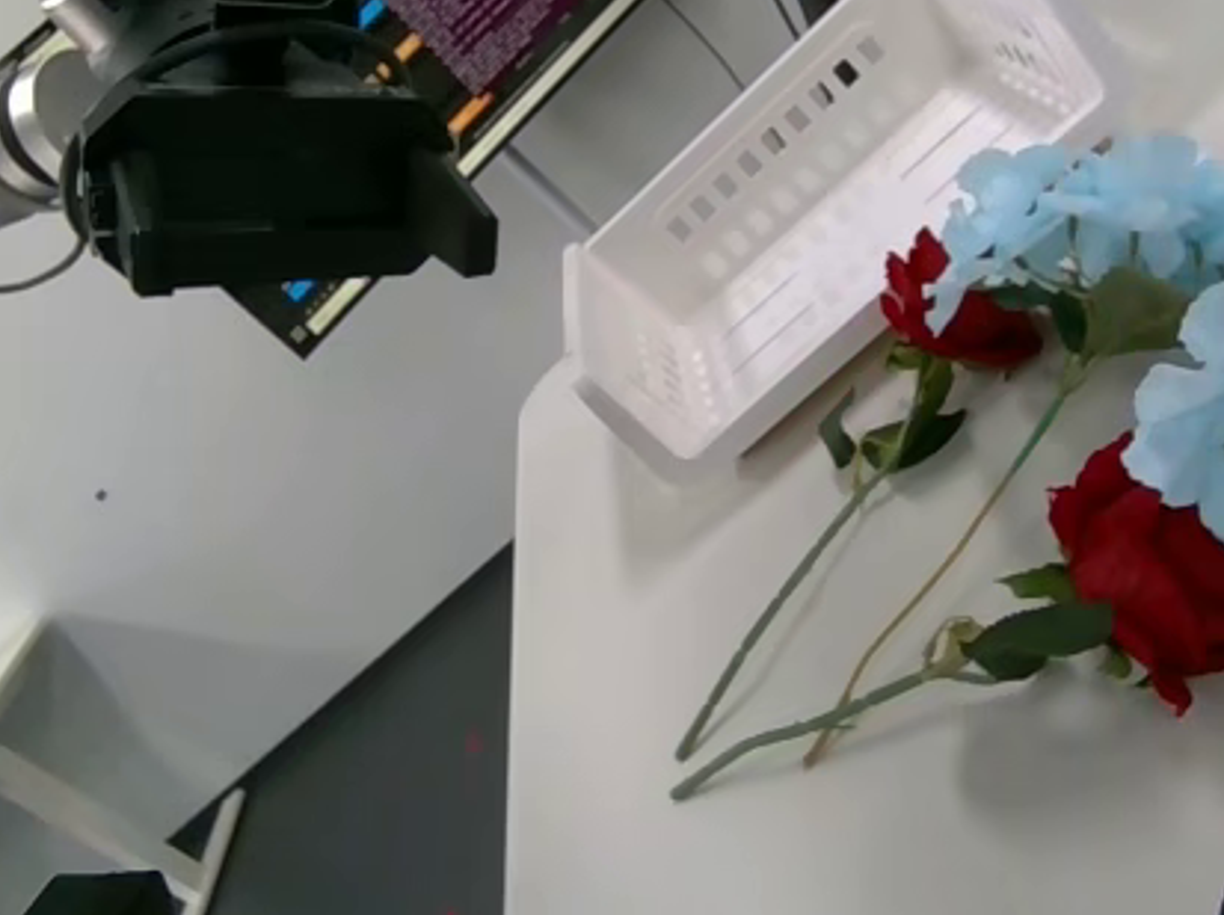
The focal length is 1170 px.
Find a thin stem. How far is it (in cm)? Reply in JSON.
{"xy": [789, 584], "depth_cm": 60.6}
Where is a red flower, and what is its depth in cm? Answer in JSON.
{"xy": [1172, 593], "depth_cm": 36.2}
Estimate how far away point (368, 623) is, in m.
2.934
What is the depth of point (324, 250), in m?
0.387
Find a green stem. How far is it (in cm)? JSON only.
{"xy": [908, 685], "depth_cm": 48.8}
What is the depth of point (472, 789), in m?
2.272
